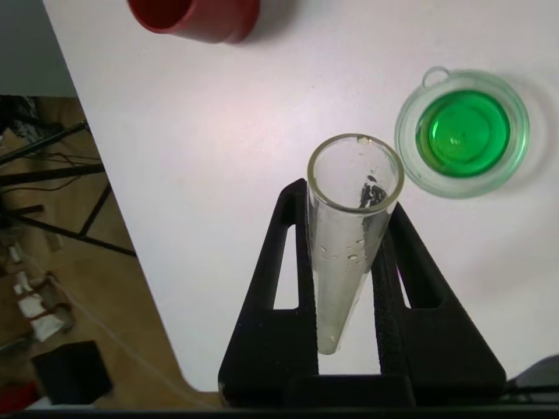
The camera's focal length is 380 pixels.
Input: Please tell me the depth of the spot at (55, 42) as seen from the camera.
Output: Approximately 71.3 cm.
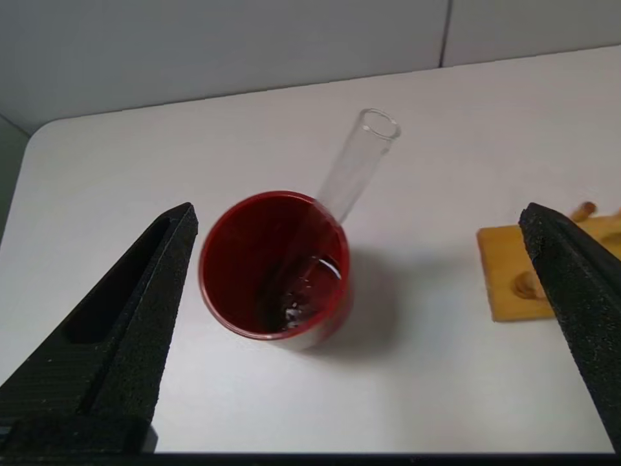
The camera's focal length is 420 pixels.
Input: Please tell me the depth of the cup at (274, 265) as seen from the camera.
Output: Approximately 30.2 cm.
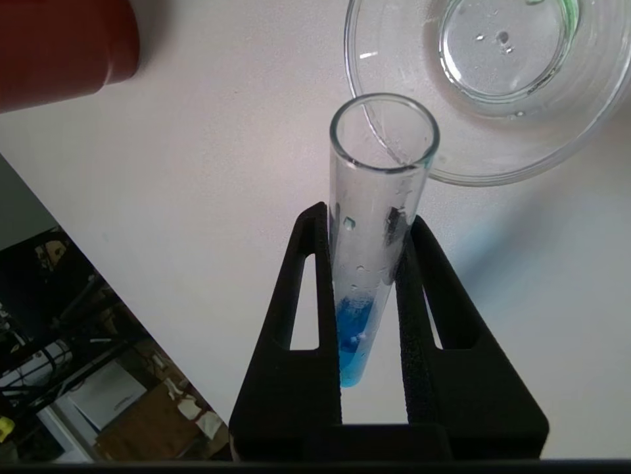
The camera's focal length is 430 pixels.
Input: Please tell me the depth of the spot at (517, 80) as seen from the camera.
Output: Approximately 16.0 cm.
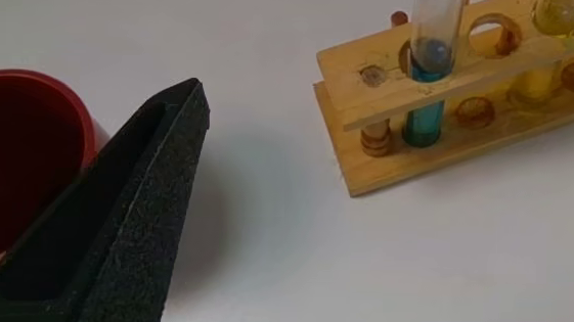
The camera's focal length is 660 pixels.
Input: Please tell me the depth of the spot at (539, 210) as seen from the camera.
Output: Approximately 31.8 cm.
